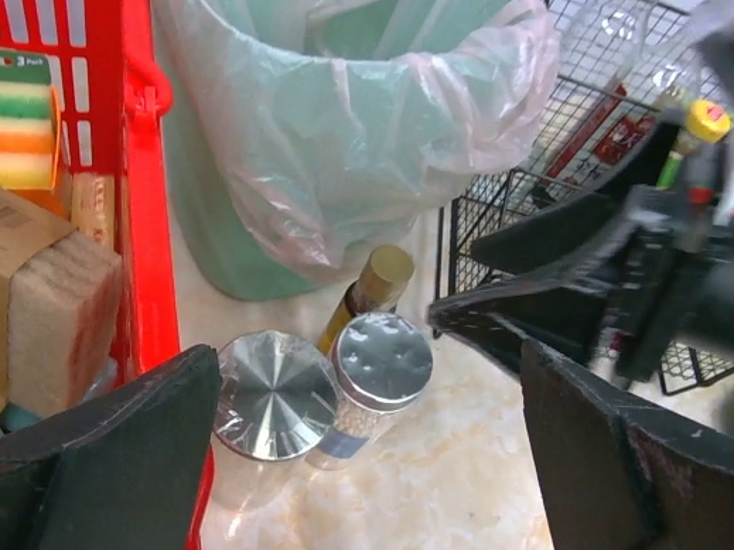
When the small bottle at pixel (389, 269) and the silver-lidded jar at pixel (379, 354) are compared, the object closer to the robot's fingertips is the silver-lidded jar.
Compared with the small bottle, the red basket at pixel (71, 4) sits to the left in the photo.
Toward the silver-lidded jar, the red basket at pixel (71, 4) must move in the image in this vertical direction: down.
